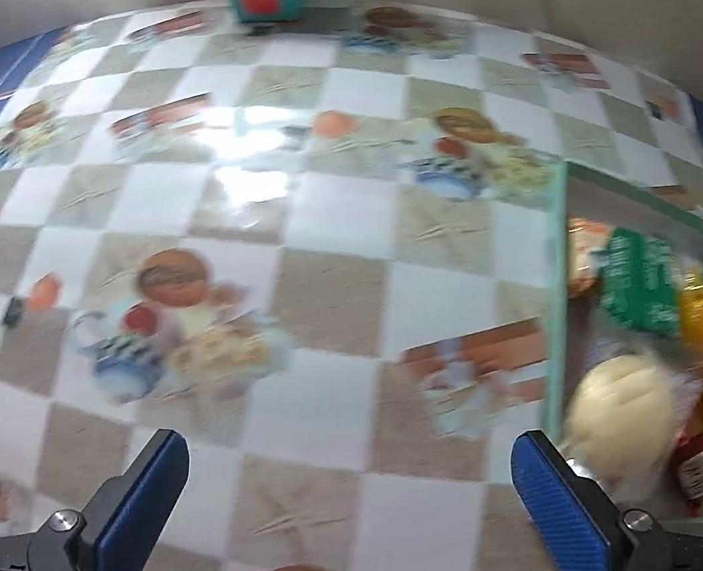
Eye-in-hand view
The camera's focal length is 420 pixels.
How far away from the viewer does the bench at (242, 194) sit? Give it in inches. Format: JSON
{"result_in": 10.7}
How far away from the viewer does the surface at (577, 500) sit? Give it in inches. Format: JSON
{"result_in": 2.9}
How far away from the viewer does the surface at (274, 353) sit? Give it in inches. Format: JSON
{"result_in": 8.9}
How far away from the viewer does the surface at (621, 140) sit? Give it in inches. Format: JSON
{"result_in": 12.5}
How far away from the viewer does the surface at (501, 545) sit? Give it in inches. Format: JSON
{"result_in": 7.3}
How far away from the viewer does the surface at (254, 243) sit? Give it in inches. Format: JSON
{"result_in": 10.1}
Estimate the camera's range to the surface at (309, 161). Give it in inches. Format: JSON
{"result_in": 11.2}
